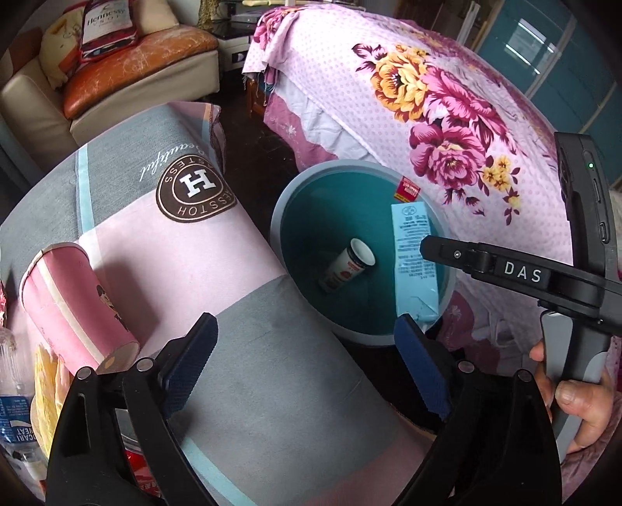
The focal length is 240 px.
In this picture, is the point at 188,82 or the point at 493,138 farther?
the point at 188,82

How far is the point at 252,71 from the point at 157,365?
638 mm

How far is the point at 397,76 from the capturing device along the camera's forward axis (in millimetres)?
274

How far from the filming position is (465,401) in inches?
1.95

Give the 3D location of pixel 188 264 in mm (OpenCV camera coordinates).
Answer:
(-86, 9, 163)

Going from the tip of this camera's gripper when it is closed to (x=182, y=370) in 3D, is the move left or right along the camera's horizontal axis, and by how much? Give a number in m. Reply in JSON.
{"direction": "left", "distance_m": 0.045}

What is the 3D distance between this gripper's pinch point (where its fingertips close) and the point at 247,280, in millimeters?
55

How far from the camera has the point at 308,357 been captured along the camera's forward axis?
15.0 centimetres

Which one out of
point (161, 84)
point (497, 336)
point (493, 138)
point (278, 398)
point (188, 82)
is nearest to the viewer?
point (278, 398)

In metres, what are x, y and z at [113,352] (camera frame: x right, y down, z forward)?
(-0.106, 0.055, 0.092)

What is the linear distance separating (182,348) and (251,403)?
8.3cm

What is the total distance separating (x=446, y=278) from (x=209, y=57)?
102.8 centimetres

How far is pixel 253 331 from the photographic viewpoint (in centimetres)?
15.2

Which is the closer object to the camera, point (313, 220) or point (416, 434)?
point (416, 434)

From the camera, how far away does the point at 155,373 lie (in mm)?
64

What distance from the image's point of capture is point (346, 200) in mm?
353

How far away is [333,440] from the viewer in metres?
0.13

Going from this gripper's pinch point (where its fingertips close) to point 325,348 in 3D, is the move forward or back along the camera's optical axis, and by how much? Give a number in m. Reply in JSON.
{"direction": "forward", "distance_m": 0.026}

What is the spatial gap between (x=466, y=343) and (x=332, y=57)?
655mm

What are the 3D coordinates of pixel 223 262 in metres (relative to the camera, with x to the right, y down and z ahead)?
(-0.059, 0.007, 0.167)

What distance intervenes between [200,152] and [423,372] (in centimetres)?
25.7

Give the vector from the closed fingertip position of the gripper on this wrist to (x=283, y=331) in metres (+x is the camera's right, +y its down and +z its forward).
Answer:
(-0.014, 0.018, 0.024)

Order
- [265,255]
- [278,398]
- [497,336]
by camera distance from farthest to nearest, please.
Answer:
[497,336], [265,255], [278,398]

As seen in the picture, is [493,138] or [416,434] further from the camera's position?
[493,138]

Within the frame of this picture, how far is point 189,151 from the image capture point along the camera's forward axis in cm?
20.6

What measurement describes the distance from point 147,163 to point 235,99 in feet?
3.56

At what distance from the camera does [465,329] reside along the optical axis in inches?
16.60
